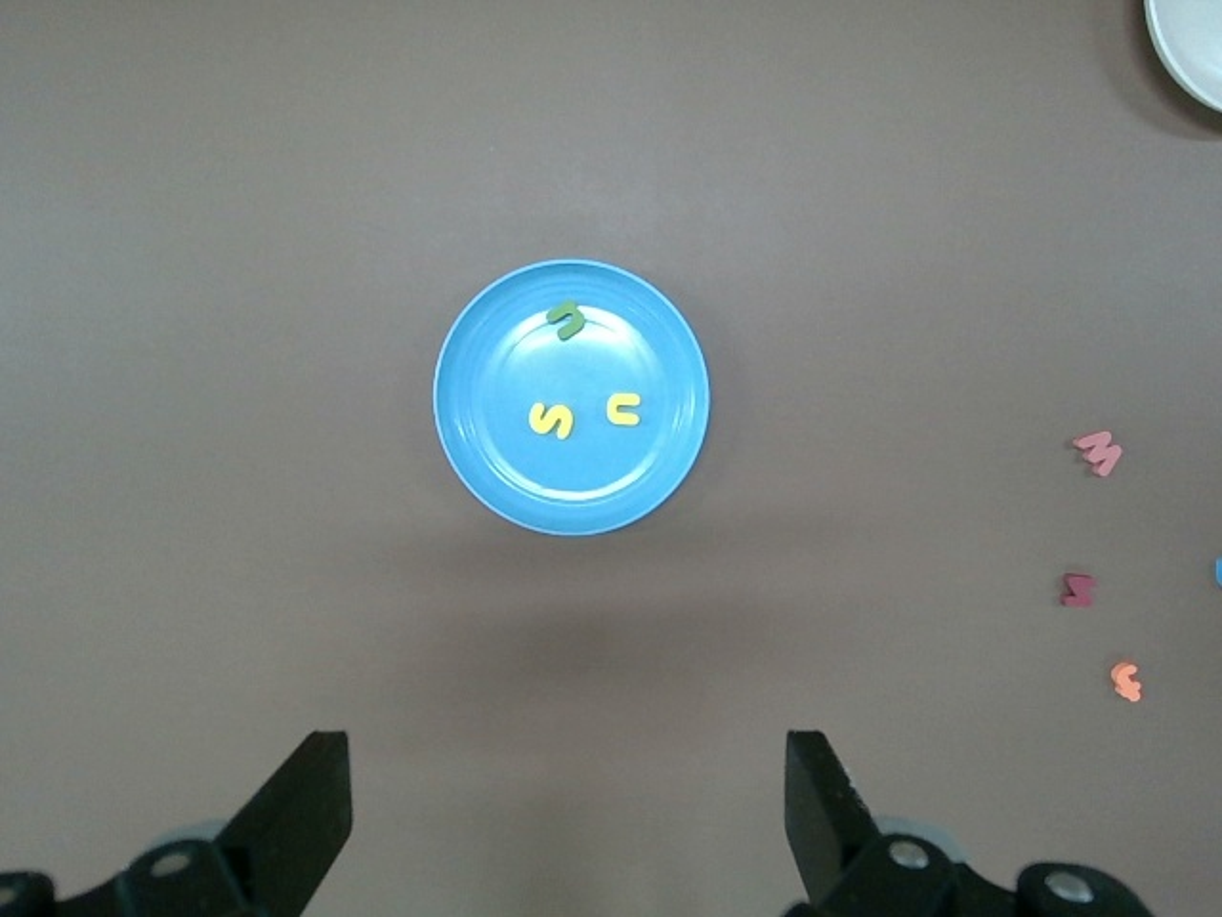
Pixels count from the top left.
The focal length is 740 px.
the blue plate width estimate ... 19.8 centimeters.
the blue plate distance from viewpoint ... 54.7 centimeters.
